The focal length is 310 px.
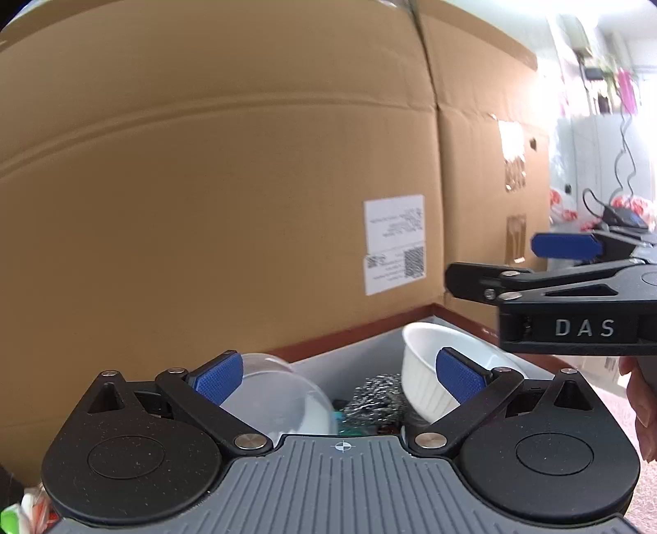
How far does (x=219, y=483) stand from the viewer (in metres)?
0.047

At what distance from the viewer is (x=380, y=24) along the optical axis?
0.221 m

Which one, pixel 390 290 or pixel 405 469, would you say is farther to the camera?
pixel 390 290

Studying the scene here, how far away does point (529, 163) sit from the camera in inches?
15.13

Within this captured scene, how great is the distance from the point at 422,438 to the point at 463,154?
0.324 m

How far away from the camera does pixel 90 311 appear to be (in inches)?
6.65

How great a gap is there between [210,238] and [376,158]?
15.4 centimetres

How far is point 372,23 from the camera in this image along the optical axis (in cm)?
21.7

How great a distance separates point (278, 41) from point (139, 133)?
12.8cm

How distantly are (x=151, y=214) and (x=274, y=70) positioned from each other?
14.1 cm

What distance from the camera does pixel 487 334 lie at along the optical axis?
0.247 m

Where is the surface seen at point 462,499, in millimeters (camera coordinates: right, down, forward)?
(22, 40, 41)

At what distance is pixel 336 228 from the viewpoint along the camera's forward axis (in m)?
0.252

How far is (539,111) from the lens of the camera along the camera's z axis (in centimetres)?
38.1

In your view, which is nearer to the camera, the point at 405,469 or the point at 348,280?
the point at 405,469

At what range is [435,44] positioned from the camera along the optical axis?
0.255 metres

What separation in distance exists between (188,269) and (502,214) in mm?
379

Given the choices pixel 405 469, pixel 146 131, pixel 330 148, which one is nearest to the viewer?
pixel 405 469

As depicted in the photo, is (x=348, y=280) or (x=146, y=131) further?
(x=348, y=280)

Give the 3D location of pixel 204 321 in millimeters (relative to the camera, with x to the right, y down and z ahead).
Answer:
(-100, 34, 216)

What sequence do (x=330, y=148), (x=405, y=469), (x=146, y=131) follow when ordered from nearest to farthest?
(x=405, y=469)
(x=146, y=131)
(x=330, y=148)

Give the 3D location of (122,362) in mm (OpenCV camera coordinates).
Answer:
(-166, 66, 188)

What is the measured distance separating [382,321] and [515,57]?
459 mm
